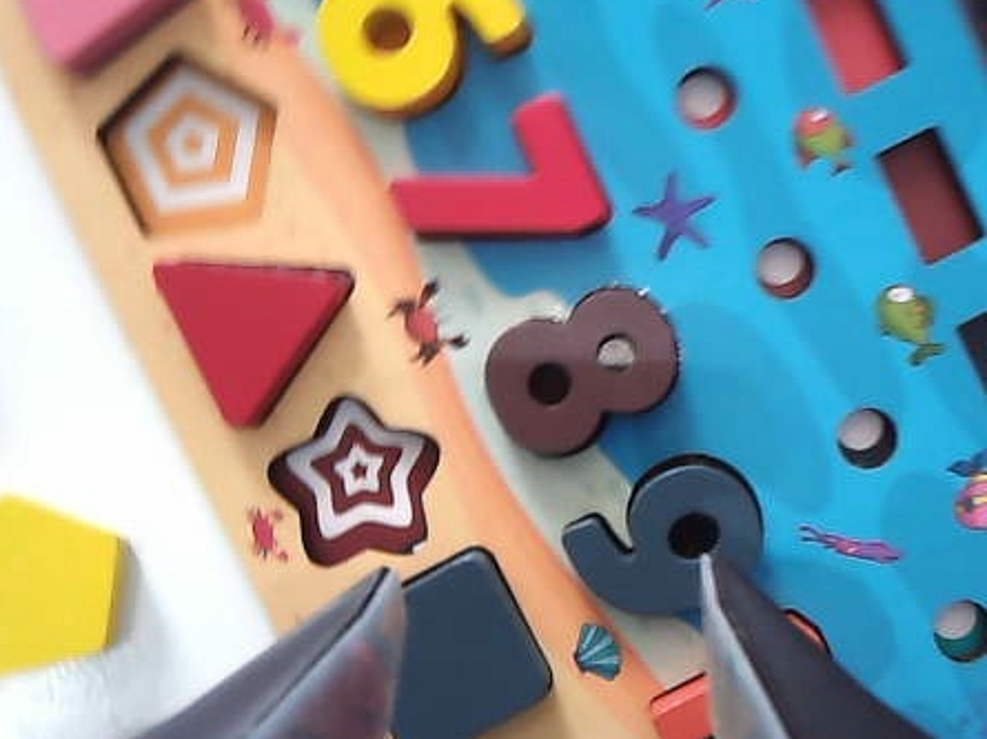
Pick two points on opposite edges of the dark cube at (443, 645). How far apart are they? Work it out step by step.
Actual size ≈ 3.6 cm
Edges: (410, 579), (486, 730)
Apparent size = √((486 - 410)² + (730 - 579)²) = 169 px
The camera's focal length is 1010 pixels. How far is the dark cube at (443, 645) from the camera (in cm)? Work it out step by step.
Depth = focal length × actual size / apparent size = 1010 × 3.6 / 169 = 21.5 cm
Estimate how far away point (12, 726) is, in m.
0.216
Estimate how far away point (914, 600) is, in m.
0.223
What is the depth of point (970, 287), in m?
0.222
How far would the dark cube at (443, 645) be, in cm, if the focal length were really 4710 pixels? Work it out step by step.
Depth = focal length × actual size / apparent size = 4710 × 3.6 / 169 = 100.3 cm
